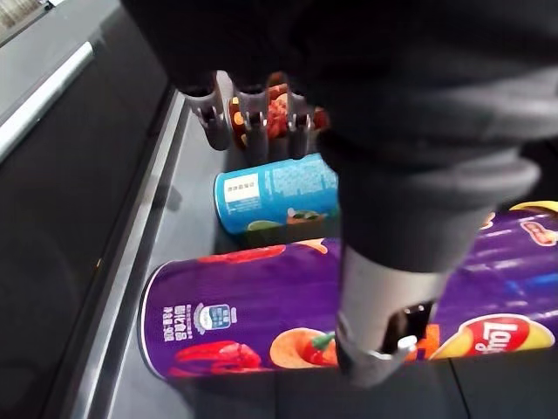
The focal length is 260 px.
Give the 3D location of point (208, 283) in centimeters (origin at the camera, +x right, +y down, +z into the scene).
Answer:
(-4.4, 3.6, 14.7)

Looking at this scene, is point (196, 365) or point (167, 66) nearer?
point (167, 66)

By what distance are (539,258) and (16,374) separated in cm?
25.1

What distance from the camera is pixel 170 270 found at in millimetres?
158

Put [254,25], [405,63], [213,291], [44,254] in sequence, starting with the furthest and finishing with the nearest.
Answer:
1. [44,254]
2. [213,291]
3. [254,25]
4. [405,63]

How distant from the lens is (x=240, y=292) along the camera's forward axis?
14.1 cm

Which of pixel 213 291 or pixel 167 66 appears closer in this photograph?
pixel 167 66

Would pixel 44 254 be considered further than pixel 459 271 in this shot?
Yes

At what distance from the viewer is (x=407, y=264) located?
6.1 centimetres

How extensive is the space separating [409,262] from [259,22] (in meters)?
0.07

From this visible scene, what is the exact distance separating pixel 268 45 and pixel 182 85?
0.189 ft

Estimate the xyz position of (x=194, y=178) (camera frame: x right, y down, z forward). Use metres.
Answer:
(-0.082, -0.035, 0.233)

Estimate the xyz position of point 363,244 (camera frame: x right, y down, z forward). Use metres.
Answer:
(0.018, 0.006, 0.065)

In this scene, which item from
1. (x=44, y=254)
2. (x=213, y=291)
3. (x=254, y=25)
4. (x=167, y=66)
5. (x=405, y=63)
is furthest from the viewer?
(x=44, y=254)

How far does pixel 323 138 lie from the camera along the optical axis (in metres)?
0.06

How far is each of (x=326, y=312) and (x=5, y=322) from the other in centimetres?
16.4

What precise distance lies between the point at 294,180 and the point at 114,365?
17.8 cm

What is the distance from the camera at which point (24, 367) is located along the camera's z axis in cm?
12.8

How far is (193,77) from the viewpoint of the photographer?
97 millimetres

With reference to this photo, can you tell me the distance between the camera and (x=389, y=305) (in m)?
0.07

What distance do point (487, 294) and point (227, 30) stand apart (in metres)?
0.14

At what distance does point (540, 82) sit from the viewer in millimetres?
43

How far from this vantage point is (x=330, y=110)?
56 millimetres
